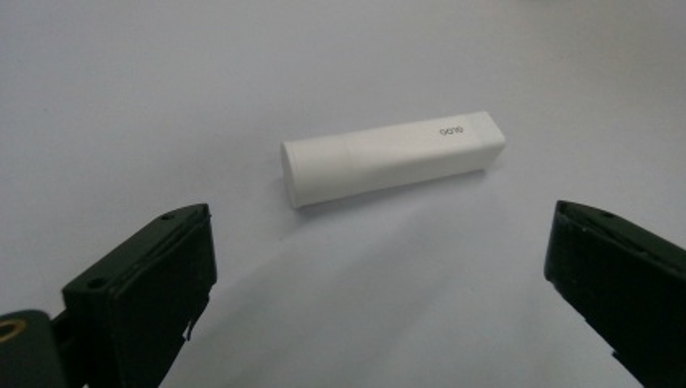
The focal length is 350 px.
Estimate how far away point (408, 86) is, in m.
0.18
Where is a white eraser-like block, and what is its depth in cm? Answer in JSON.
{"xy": [338, 165], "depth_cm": 12.8}
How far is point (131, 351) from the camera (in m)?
0.06
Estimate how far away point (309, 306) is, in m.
0.12
